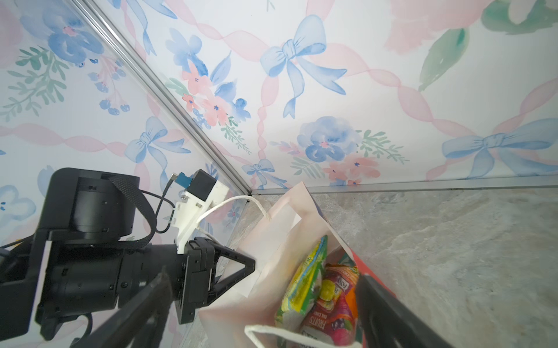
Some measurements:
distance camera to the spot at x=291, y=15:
13.8 inches.
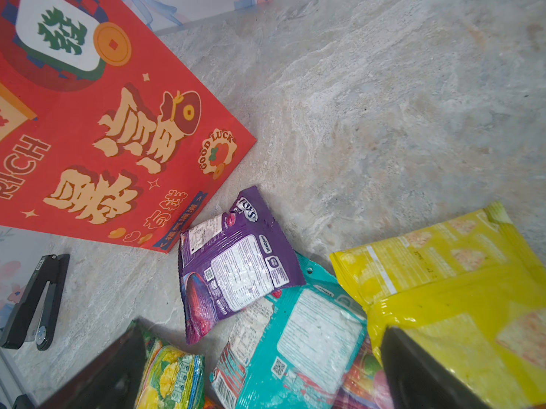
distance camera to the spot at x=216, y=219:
11.4 inches.
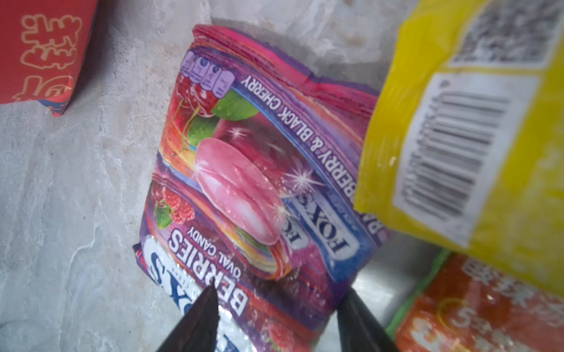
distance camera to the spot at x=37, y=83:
5.0 inches.
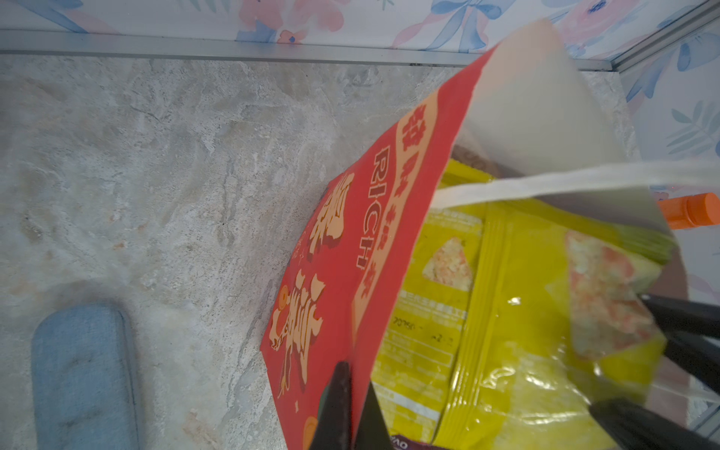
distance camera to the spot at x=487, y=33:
17.0 inches.
